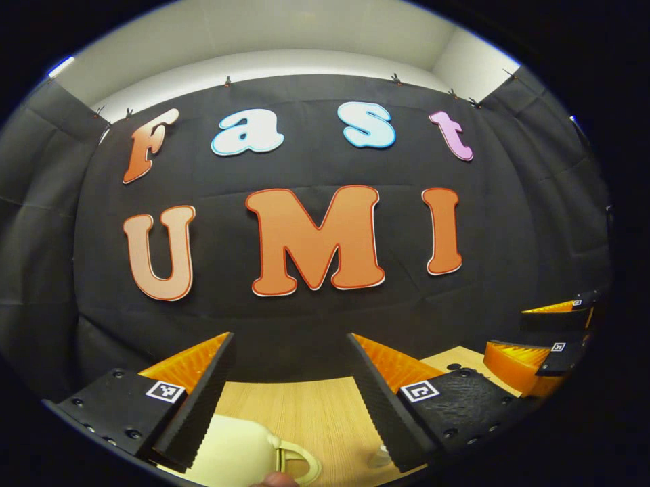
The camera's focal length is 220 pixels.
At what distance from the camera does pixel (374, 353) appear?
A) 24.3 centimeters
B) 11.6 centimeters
B
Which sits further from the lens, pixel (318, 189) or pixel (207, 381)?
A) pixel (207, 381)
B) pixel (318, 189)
B
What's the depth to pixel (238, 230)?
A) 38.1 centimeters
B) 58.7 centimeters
B
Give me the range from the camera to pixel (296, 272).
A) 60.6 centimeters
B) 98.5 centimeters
A
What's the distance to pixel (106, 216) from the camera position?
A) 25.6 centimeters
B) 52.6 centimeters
B
